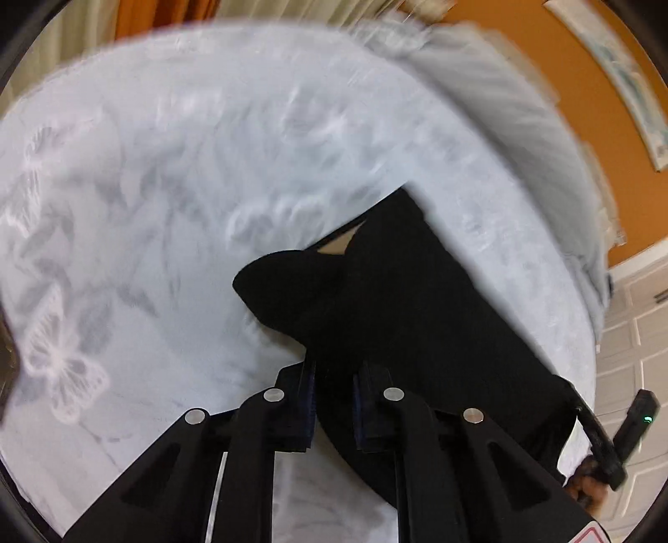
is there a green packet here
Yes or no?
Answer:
no
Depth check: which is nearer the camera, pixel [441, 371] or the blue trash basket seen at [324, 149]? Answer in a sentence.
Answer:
I'd need a view that shows the blue trash basket, and this one doesn't.
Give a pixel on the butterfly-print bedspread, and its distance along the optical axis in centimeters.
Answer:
[146, 209], 12.6 cm
